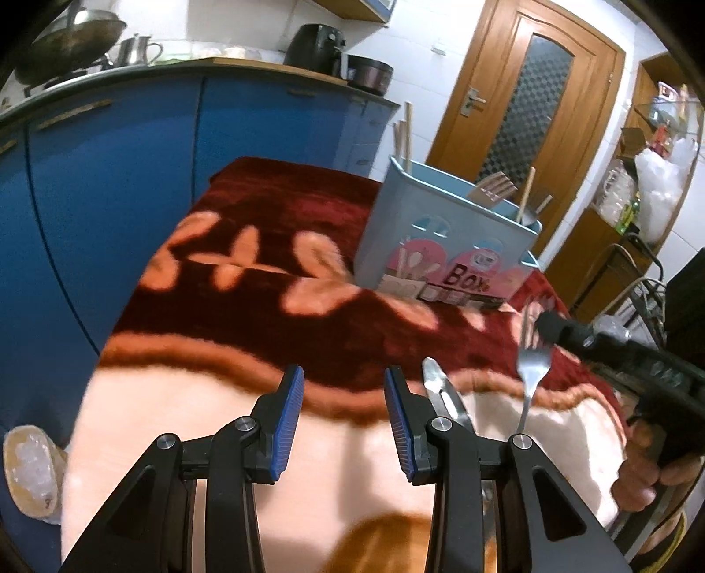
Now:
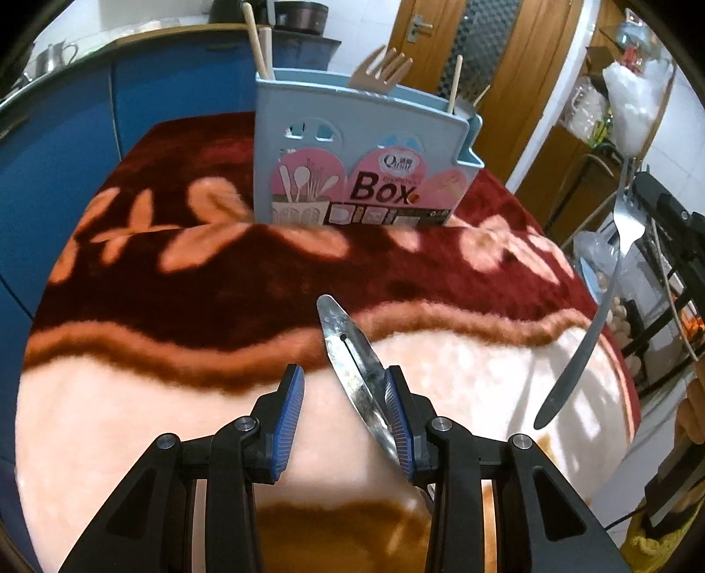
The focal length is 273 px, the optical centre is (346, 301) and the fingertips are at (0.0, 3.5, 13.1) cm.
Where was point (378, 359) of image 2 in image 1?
[466, 412]
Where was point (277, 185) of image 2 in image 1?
[394, 262]
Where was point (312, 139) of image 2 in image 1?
[431, 233]
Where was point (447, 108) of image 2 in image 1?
[518, 215]
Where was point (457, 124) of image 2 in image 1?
[530, 235]
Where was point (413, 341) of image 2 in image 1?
[482, 399]
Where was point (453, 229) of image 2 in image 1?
[506, 314]
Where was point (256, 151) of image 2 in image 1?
[379, 229]
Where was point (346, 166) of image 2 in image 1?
[448, 258]
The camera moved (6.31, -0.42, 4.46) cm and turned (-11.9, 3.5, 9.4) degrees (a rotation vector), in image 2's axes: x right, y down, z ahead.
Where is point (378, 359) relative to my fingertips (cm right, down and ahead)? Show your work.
Same point in image 1: (466, 412)
Lens distortion: too large to triangulate
Estimated depth ≈ 13.9 cm
Right of the camera = (x - centre x) * depth / focal length = (378 - 346) * 13.9 / 273 = 1.6 cm
Down from the camera = (y - centre y) * depth / focal length = (359 - 301) * 13.9 / 273 = 3.0 cm
Offset = (right, down, depth) - fingertips = (1.6, 3.0, 13.9) - (0.0, 3.5, 13.1) = (1.6, -0.5, 0.8) cm
Is that point where the fingertips would close? maybe
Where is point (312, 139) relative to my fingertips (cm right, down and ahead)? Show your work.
Same point in image 1: (431, 233)
Lens distortion: too large to triangulate
Estimated depth ≈ 14.6 cm
Right of the camera ≈ -2.1 cm
Down from the camera ≈ -10.0 cm
Offset = (right, down, depth) - fingertips = (-2.1, -10.0, 14.6) - (0.0, 3.5, 13.1) = (-2.1, -13.5, 1.5) cm
Is that point where the fingertips would close? no
